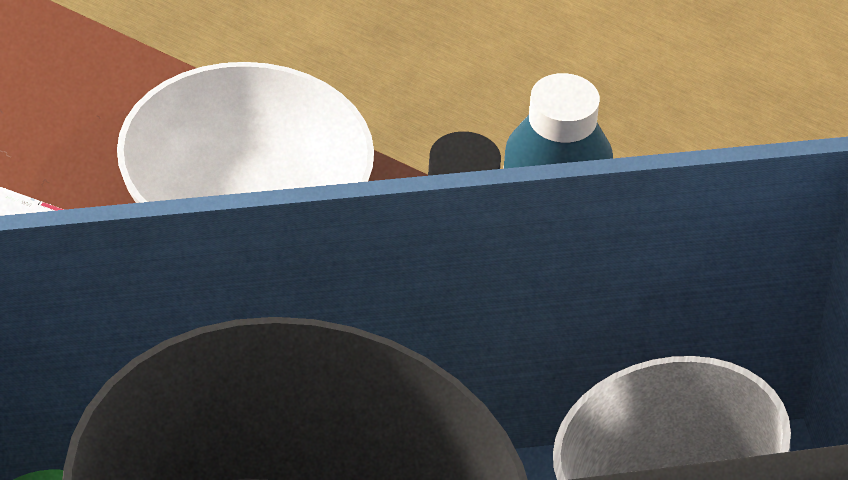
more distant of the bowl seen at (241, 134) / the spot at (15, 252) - The bowl seen at (241, 134).
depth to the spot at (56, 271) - 1.5 meters.
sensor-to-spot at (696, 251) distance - 1.6 meters.
